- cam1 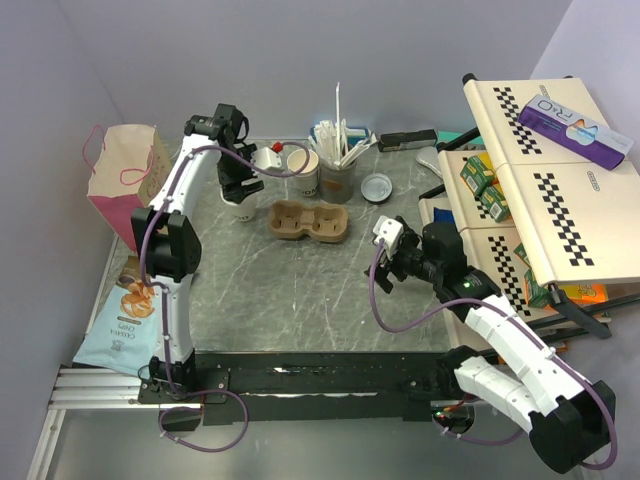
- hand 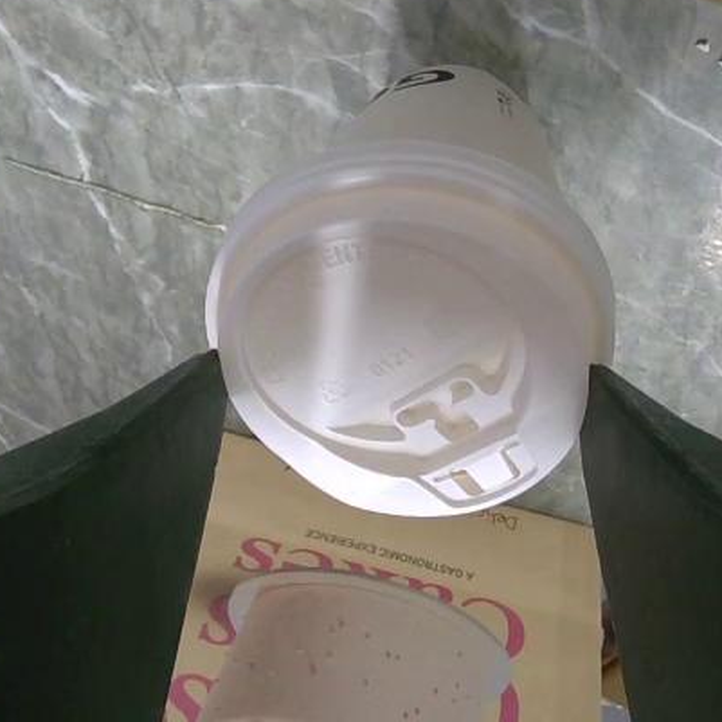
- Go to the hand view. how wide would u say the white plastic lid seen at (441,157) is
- 0.083 m
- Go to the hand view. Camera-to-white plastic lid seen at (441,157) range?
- 0.127 m
